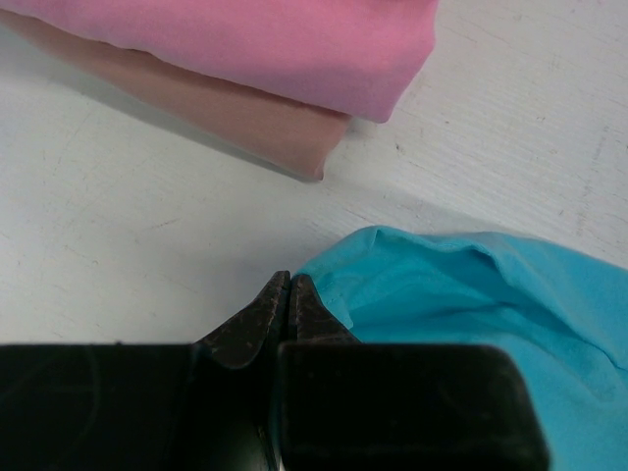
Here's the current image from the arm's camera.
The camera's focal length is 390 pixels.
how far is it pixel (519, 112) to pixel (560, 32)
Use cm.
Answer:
5.3 centimetres.
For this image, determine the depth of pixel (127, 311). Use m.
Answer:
0.208 metres.
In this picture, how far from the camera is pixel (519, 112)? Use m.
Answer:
0.214 metres.
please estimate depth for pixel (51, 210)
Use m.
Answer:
0.213 metres.
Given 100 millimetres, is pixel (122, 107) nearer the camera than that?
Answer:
No.
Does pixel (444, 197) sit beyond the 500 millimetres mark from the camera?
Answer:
No.
